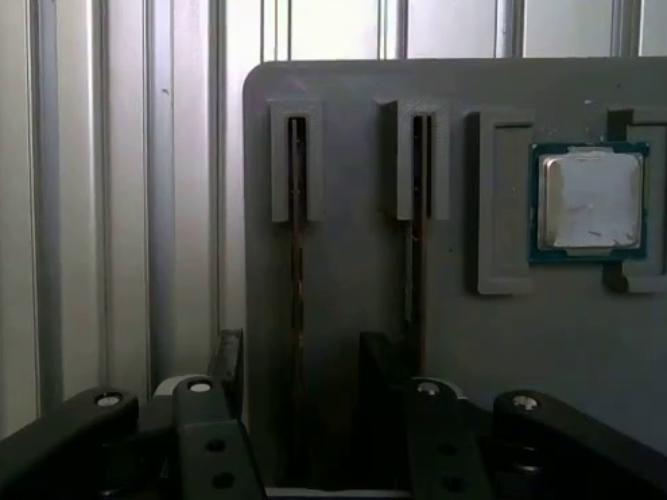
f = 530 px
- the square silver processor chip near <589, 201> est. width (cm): 3.3
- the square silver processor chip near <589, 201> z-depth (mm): 161
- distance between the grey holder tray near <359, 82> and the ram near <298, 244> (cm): 5.5
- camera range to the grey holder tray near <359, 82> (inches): 6.7
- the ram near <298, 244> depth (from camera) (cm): 15.9
